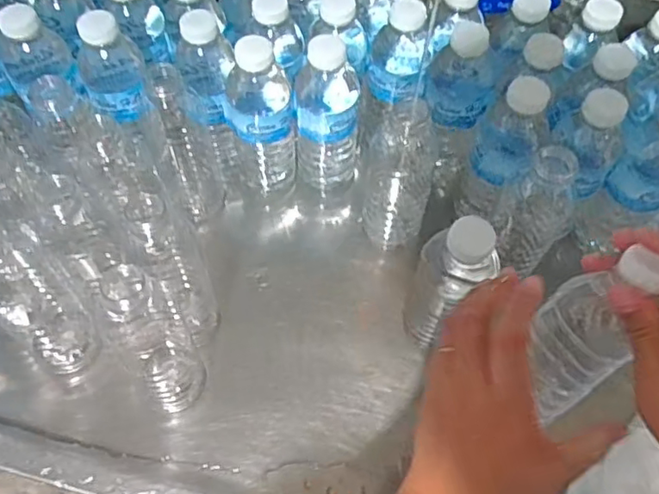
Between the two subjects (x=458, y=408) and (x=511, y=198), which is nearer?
(x=458, y=408)

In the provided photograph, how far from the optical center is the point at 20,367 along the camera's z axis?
1.799 ft

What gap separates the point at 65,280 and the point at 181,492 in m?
0.202

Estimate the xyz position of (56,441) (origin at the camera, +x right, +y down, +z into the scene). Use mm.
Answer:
(-224, 160, 491)

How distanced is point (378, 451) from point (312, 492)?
6.4 cm

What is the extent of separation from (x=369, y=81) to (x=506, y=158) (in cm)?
15.8

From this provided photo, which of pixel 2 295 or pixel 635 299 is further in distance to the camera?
pixel 2 295

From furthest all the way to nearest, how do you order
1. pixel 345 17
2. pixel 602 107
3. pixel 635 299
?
pixel 345 17, pixel 602 107, pixel 635 299

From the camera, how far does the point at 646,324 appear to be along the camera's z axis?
32.1cm

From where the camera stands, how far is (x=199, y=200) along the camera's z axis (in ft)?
1.982

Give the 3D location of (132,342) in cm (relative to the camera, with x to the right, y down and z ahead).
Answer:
(-17.8, 8.6, 54.1)

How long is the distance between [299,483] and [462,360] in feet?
0.692

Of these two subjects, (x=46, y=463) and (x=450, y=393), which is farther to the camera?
(x=46, y=463)

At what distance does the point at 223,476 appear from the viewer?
47.9 cm

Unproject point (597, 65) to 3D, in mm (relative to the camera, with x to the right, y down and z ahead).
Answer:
(225, -152, 503)

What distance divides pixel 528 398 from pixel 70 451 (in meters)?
0.369

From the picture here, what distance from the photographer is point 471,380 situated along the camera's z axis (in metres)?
0.327

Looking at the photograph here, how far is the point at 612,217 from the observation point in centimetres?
53.7

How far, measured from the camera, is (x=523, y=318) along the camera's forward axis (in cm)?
32.4

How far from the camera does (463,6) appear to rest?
534 millimetres

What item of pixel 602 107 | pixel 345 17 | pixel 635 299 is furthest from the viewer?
pixel 345 17

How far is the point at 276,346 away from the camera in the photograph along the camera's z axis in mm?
544

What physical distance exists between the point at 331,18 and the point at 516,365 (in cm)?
34.8
